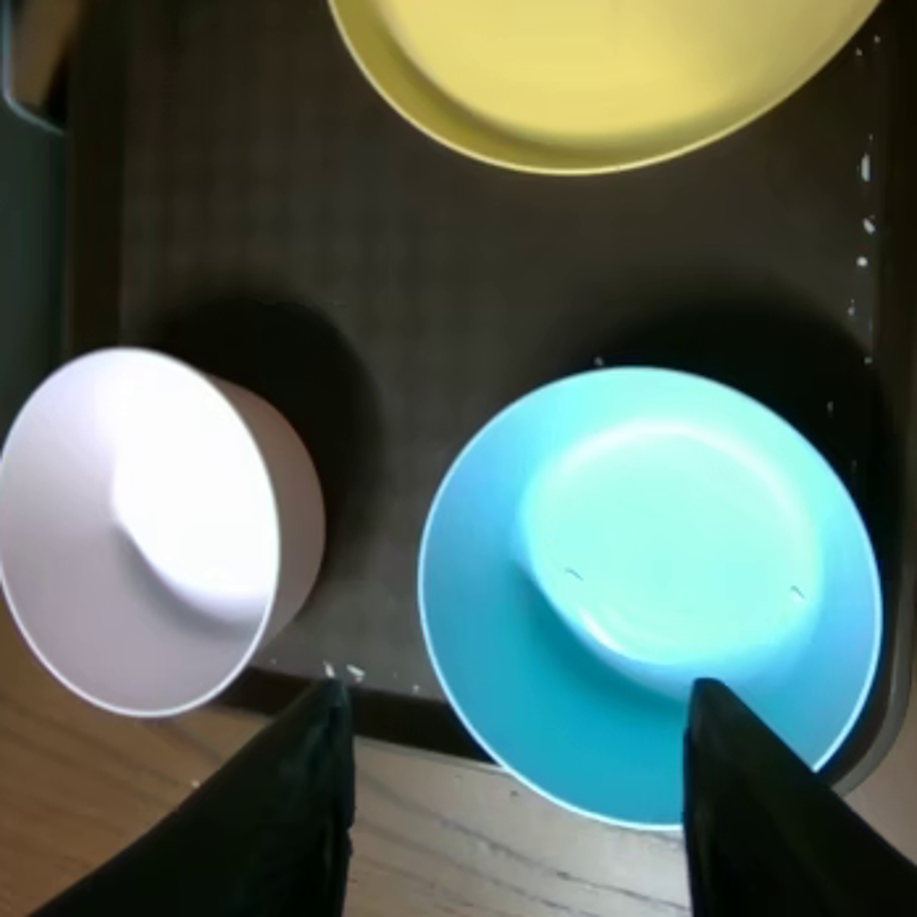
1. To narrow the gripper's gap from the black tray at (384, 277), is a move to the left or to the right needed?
left
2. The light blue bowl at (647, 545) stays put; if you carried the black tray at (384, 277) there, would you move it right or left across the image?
right
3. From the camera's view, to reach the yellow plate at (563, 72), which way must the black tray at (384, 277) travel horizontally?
right
